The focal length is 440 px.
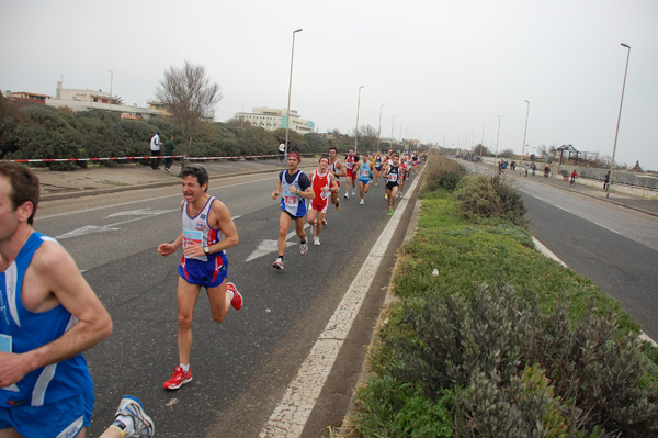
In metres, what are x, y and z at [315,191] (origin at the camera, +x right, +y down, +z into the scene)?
(-0.28, -0.56, 8.93)

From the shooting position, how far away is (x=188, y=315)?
12.1 ft

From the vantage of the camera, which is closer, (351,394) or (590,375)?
(590,375)

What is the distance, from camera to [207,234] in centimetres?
395

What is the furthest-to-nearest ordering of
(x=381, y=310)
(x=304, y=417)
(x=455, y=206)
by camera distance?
(x=455, y=206)
(x=381, y=310)
(x=304, y=417)

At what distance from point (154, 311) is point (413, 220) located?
846cm

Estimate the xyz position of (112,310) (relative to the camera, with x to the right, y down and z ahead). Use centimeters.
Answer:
(-241, 101, 490)

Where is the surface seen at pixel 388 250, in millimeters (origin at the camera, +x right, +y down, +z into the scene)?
(1151, 613, 8469)

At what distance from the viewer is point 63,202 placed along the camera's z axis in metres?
12.0

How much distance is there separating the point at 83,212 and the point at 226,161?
19.9 meters

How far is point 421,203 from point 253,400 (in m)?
12.8

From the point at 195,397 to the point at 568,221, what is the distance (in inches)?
622

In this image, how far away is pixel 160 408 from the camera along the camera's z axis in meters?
3.22

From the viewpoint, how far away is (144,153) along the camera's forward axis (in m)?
21.8

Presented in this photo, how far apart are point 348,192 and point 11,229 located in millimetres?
17074

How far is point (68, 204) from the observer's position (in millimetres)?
11727

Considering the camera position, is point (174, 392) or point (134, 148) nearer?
point (174, 392)

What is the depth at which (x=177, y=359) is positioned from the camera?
12.9ft

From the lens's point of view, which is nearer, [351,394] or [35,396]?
[35,396]

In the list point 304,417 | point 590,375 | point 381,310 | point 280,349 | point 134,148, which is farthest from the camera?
point 134,148

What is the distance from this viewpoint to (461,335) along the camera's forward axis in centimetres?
272

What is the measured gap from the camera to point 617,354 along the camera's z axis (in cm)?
261

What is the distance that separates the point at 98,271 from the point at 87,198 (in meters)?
8.19
